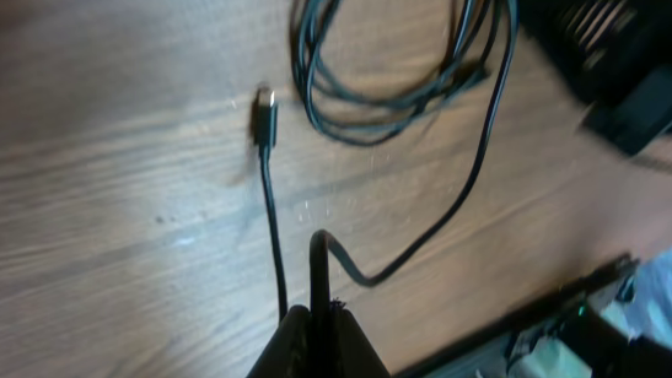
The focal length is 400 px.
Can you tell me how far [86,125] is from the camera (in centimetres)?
18.0

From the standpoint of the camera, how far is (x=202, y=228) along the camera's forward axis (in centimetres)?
23.9

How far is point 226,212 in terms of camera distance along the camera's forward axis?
0.241 metres

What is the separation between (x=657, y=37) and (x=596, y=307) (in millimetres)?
512

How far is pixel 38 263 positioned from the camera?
0.204 meters

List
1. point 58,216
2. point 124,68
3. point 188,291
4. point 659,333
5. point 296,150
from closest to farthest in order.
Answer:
point 124,68 < point 58,216 < point 296,150 < point 188,291 < point 659,333

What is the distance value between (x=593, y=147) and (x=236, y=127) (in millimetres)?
357

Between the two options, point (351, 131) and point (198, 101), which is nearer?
point (198, 101)

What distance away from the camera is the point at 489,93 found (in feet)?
0.950

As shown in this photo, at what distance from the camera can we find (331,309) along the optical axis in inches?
3.51

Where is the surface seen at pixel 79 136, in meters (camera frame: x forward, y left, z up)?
(0.181, 0.119, 0.024)

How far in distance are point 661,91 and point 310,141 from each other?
6.70 inches

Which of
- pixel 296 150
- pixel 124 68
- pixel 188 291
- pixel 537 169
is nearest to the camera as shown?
pixel 124 68

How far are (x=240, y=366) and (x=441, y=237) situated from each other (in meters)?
0.204

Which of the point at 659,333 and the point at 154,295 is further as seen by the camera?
the point at 659,333

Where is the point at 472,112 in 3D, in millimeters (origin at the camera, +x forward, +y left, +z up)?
(292, -99, 56)

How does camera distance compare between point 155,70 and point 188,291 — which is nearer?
point 155,70

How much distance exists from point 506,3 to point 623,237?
1.591ft

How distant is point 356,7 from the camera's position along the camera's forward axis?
8.24 inches

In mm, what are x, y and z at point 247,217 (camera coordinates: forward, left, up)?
(250, 56, -18)

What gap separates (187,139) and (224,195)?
0.141 ft

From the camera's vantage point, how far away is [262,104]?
0.699 feet

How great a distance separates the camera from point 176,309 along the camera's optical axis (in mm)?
264
